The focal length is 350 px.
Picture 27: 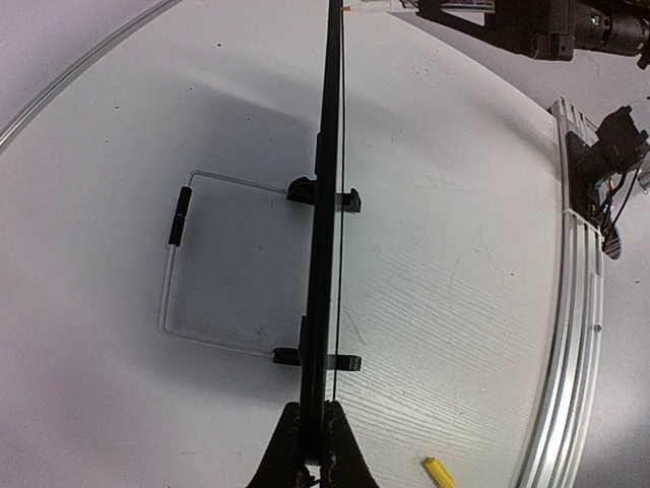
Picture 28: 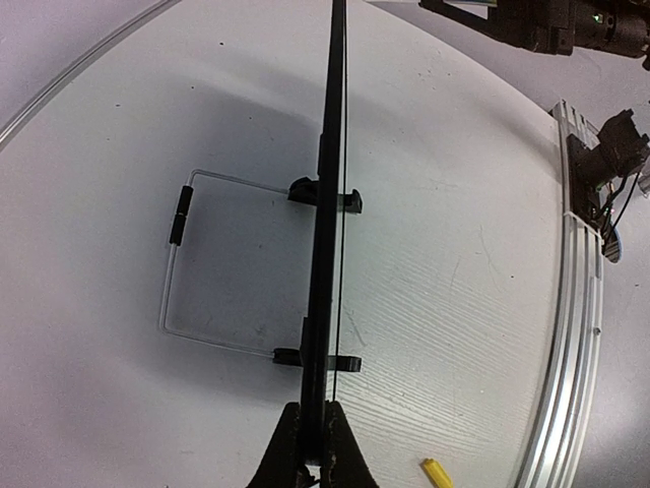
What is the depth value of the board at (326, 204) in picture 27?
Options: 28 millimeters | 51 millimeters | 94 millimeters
94 millimeters
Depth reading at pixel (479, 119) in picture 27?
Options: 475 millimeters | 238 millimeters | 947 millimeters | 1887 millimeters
475 millimeters
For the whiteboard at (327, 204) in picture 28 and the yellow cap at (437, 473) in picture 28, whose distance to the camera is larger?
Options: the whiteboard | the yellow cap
the yellow cap
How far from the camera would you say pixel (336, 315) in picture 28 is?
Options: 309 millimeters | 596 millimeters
309 millimeters
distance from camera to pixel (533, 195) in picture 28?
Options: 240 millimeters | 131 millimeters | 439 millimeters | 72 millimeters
439 millimeters
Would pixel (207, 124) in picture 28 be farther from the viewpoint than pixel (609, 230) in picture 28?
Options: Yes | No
No
